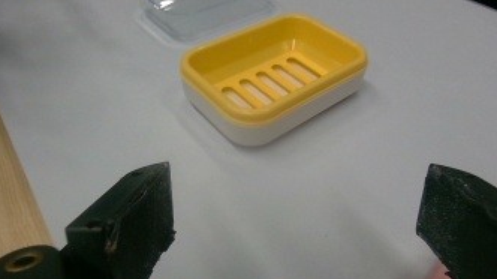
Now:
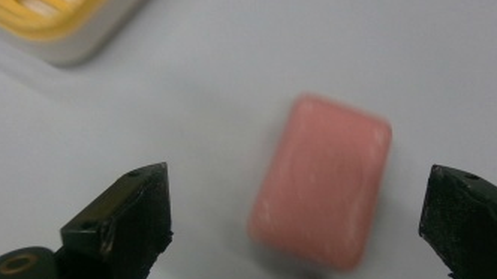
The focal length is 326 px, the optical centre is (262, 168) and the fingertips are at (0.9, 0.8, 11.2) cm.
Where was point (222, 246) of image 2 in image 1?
out of view
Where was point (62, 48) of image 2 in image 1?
[249, 134]
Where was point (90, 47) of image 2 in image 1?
[270, 139]
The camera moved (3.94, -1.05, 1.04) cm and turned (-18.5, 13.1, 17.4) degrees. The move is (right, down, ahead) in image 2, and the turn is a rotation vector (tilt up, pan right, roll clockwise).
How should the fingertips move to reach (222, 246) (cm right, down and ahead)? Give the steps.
Match in image 1: out of view, so can't triangulate
Depth ≈ 16.4 cm
Right of the camera = (x - centre x) · depth / focal length = (222 - 262) · 16.4 / 326 = -2.0 cm
Down from the camera = (y - centre y) · depth / focal length = (246 - 168) · 16.4 / 326 = 3.9 cm
Offset = (right, down, depth) - fingertips = (-2.0, 3.9, 16.4) - (0.9, 0.8, 11.2) = (-2.9, 3.1, 5.2) cm
Is that point where the fingertips would close? no
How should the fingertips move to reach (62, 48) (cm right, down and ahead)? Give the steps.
Match in image 1: (249, 134)
Lens distortion: small
With the camera's turn undone = (249, 134) rotated by (18.5, -13.1, -17.4) degrees = (139, 36)
Shift in x = 139 - 62 = 77 px
Pixels from centre = 139 - 262 = -123 px
Depth = (focal length · move right - pixels from centre · move ahead) / shift = (326 · 3.94 - (-123) · 1.04) / 77 = (1284.44 - (-127.92)) / 77 = 1412.36 / 77 = 18.3 cm
Right of the camera ≈ -11.4 cm
Down from the camera ≈ -6.8 cm
Offset = (right, down, depth) - fingertips = (-11.4, -6.8, 18.3) - (0.9, 0.8, 11.2) = (-12.3, -7.6, 7.1) cm
Is that point where the fingertips would close? no
